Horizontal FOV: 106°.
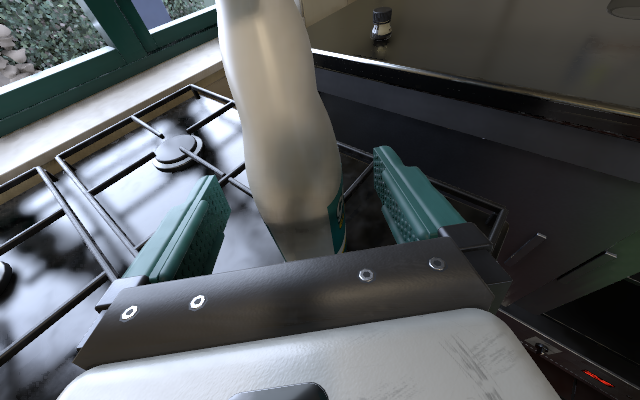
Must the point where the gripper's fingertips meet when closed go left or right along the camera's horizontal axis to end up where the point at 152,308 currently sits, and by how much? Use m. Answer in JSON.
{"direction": "left", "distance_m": 0.029}

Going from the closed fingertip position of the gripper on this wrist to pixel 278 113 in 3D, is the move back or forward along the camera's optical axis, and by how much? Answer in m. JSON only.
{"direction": "back", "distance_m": 0.051}

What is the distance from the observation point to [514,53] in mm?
380

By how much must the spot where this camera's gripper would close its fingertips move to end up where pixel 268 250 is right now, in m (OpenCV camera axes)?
(-0.042, 0.067, 0.110)

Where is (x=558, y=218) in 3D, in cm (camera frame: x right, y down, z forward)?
(42.6, 3.3, 43.4)

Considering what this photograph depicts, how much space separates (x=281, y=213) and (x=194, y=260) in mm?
44

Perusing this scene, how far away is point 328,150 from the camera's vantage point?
4.82 inches

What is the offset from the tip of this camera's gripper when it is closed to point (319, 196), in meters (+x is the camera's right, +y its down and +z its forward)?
(0.013, 0.010, -0.032)

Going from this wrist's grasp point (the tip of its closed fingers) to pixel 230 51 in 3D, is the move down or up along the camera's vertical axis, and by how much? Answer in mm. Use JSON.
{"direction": "up", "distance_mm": 46}

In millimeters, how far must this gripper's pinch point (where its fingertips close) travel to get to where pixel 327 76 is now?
448

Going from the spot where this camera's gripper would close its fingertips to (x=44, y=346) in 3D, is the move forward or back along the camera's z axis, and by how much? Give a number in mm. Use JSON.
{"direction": "forward", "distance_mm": 74}

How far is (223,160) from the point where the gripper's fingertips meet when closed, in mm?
256

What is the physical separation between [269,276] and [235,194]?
0.27 m

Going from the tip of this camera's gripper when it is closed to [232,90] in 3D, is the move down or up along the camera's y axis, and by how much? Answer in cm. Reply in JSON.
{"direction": "up", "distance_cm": 3.5}

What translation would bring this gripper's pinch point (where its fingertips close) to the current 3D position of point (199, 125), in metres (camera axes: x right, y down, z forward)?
(-0.178, -0.106, 0.234)

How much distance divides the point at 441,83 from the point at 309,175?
0.37 meters

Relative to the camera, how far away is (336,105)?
586 mm

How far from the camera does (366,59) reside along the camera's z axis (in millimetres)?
432

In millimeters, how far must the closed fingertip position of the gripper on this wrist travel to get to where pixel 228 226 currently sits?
171

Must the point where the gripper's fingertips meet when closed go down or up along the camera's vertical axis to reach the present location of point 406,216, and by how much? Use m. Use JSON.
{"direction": "down", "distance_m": 0.019}
